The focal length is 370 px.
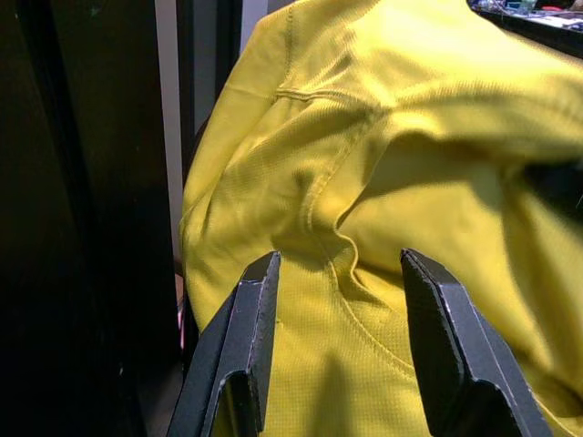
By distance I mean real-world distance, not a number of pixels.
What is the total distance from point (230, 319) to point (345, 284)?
0.294 ft

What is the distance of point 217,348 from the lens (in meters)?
0.07

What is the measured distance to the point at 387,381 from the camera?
0.478ft

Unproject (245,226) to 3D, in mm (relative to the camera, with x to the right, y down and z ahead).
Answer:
(-27, 4, 198)

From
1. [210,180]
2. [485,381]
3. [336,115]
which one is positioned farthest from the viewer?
[210,180]

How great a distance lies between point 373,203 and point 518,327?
75 millimetres

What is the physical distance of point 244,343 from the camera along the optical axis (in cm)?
7.4

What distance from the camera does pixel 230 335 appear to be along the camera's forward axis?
0.08 metres

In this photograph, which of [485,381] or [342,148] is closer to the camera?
[485,381]

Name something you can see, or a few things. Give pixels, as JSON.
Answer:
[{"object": "yellow shirt", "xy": [383, 182]}]

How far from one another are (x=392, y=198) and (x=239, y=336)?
10.4cm

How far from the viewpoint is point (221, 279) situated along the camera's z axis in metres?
0.21

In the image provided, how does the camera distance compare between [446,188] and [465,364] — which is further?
[446,188]

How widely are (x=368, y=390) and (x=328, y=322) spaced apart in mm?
31

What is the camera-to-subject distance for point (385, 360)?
5.86 inches

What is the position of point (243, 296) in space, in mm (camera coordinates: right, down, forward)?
(-12, 18, 86)

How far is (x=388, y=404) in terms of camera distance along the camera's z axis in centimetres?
14.3

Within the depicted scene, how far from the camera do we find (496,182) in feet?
0.51
